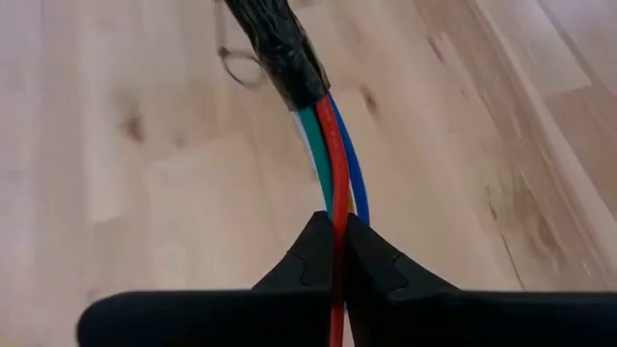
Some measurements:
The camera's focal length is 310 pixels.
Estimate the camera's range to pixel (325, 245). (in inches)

about 3 in

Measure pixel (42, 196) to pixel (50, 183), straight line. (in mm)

about 10 mm

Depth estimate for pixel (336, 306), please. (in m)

about 0.09 m

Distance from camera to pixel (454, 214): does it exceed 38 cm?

no

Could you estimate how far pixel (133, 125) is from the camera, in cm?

about 25 cm

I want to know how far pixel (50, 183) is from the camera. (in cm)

about 24 cm

